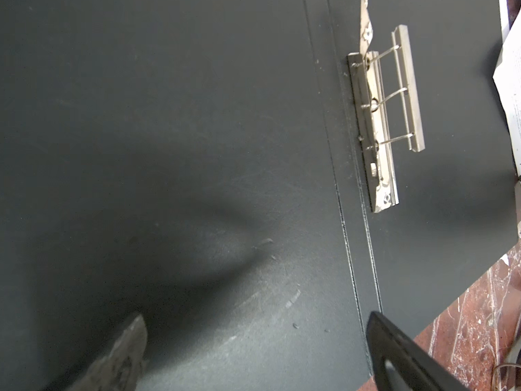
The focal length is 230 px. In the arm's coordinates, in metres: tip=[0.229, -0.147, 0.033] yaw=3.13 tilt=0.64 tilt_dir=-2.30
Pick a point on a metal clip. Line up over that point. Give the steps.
Metal clip: pixel (371, 99)
Spot straight below the gripper: (232, 304)
Gap right in the image ≈ 0.093 m
Gap up in the image ≈ 0.107 m
Image right, in the arm's axes = (cos(yaw), sin(yaw)) = (cos(3.13), sin(3.13)) = (-1.000, 0.012)
Image up, in the arm's axes = (-sin(yaw), cos(yaw)) = (-0.012, -1.000)
Move = gap right × image right + gap up × image up = 0.093 × (-1.000, 0.012) + 0.107 × (-0.012, -1.000) = (-0.094, -0.106) m
New position = tip + move = (0.229, -0.147) + (-0.094, -0.106) = (0.135, -0.253) m
Distance to move = √((-0.094)² + (-0.106)²) = 0.142 m
Lined up to begin with (within 0.02 m)? 0.142 ≥ 0.02, so no
